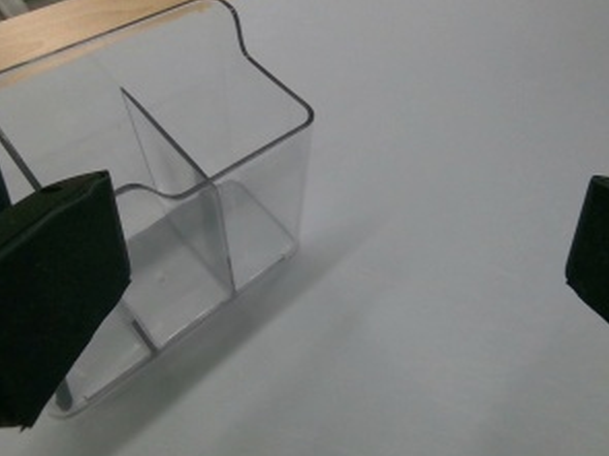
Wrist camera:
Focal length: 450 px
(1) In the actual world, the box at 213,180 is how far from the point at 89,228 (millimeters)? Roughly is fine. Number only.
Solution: 59
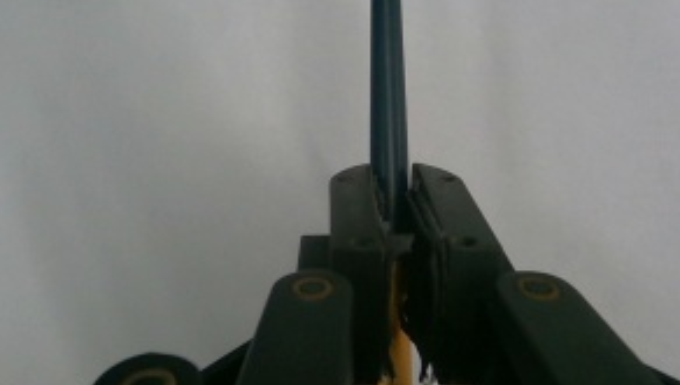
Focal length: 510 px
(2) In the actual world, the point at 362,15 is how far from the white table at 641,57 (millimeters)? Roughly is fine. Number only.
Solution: 94
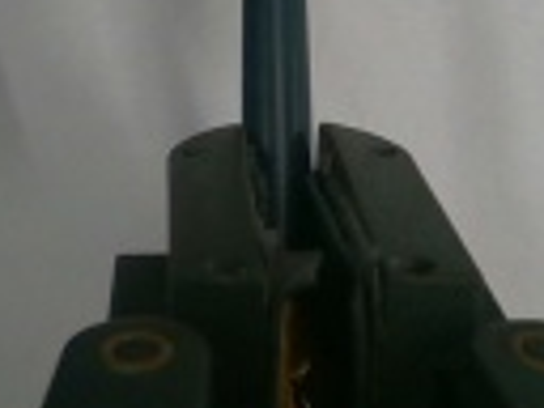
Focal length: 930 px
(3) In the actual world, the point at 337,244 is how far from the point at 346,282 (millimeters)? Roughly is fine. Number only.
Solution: 5
